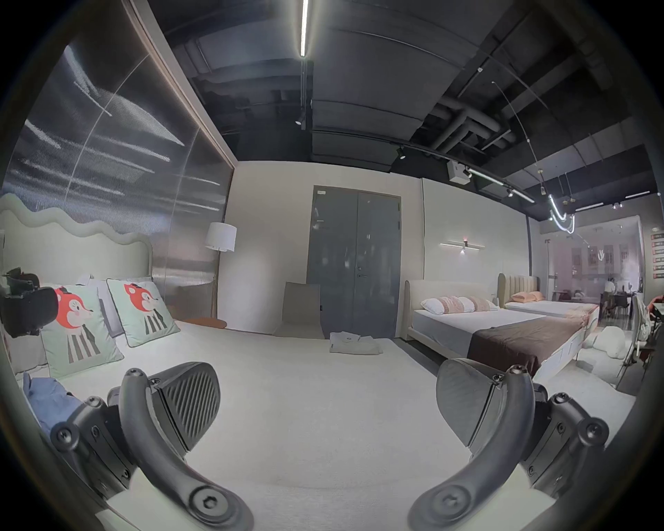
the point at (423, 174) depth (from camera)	3.12 meters.
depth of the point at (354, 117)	1.86 meters.
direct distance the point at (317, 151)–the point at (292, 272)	1.87 meters.
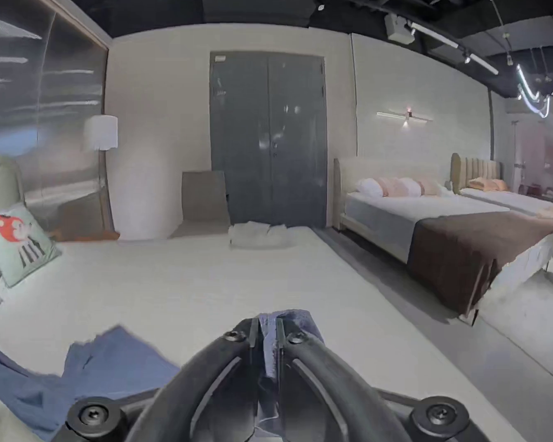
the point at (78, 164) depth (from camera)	1.78 meters.
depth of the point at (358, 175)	2.77 meters.
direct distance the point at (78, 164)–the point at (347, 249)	2.94 meters.
